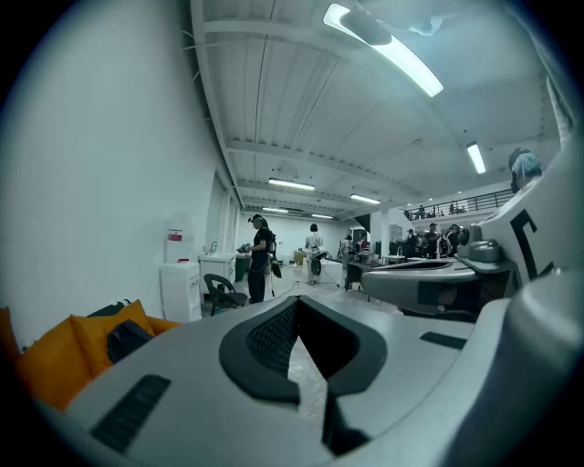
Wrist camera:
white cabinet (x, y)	180,290
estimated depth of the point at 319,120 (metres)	1.87
